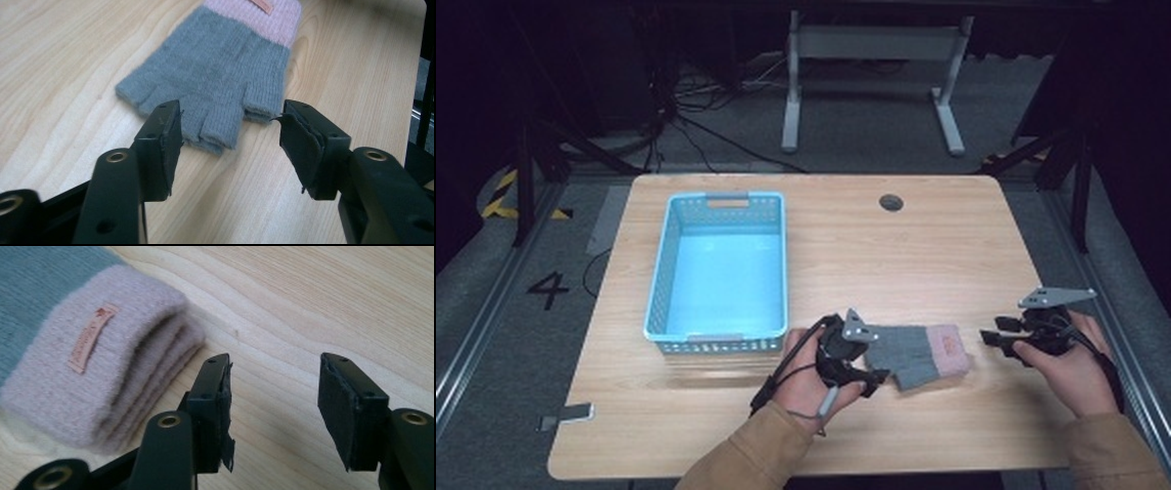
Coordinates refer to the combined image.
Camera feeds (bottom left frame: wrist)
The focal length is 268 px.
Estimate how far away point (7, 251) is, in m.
0.168
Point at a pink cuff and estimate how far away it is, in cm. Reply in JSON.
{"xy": [86, 361], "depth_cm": 11.0}
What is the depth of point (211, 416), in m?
0.071
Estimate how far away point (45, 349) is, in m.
0.115
